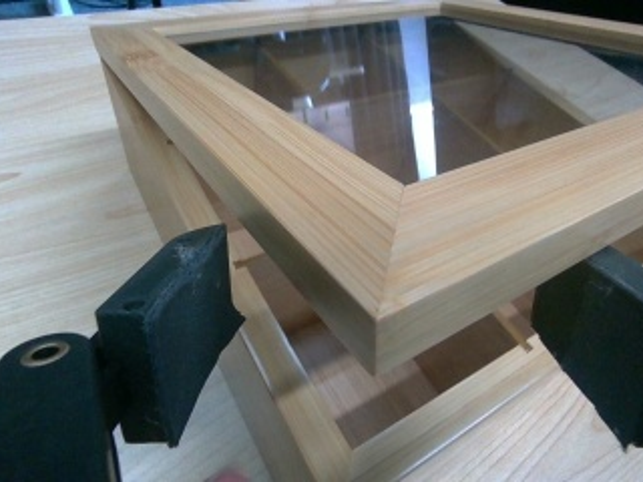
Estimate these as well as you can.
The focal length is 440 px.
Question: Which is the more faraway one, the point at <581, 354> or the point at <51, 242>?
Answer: the point at <51, 242>

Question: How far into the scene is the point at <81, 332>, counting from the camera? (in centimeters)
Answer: about 20.2 centimeters

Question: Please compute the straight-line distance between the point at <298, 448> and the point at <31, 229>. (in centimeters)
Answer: about 20.2 centimeters

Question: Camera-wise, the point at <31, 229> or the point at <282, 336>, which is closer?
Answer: the point at <282, 336>

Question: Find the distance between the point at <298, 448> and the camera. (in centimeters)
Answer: about 11.1 centimeters

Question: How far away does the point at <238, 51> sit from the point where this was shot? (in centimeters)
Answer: about 23.4 centimeters

